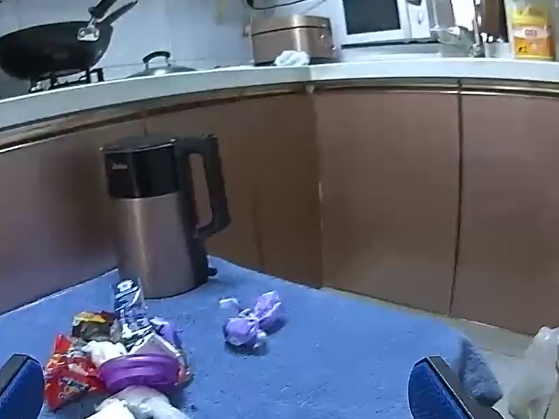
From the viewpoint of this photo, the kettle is 643 mm away.
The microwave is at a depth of 1462 mm.
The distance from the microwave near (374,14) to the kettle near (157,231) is 1373 mm.
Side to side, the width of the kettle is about 180 mm.
